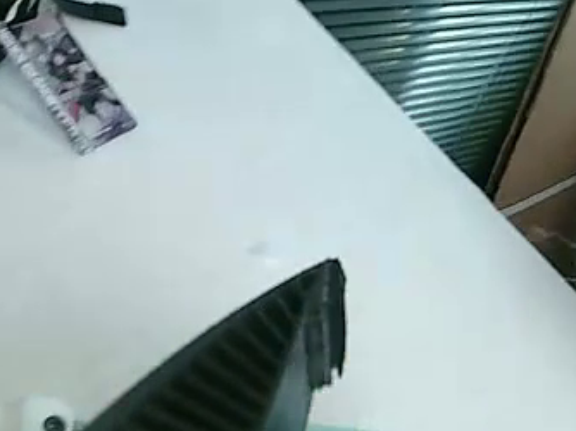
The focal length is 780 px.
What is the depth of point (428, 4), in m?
1.045
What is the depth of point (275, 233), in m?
0.507
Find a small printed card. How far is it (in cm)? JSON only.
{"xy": [80, 99], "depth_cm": 51.7}
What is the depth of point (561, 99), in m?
1.247
